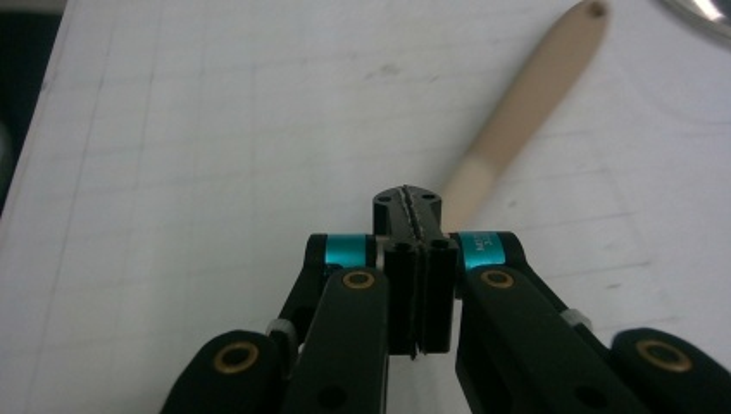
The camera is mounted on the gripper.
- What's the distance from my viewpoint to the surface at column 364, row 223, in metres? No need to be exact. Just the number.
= 0.14
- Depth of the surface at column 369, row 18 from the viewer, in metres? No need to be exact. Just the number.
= 0.19
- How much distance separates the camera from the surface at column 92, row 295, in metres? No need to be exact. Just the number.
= 0.13
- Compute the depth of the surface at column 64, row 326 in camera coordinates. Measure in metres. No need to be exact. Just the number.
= 0.13
